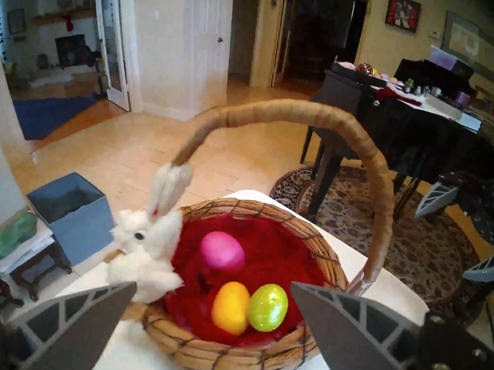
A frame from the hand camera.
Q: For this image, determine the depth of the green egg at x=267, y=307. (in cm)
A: The green egg at x=267, y=307 sits about 20.5 cm away.
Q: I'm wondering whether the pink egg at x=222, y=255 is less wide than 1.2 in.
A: No
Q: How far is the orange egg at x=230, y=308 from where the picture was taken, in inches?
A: Approximately 8.8 in.
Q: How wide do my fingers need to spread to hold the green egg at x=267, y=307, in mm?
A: Around 34 mm, I'd say.
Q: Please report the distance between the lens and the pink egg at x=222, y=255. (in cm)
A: That's 25.6 cm.
